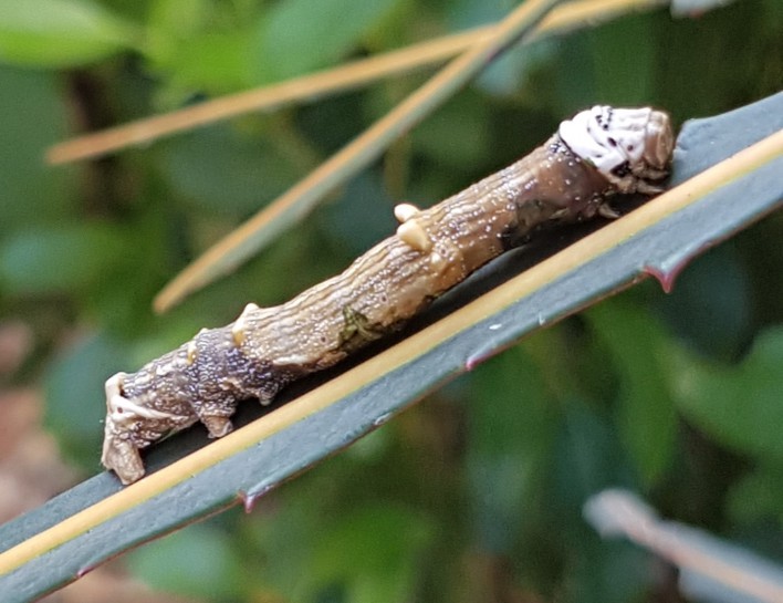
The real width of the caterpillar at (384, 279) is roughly 5 millimeters.
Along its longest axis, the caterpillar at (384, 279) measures 42 millimeters.
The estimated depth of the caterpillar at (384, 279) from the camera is 87 millimeters.
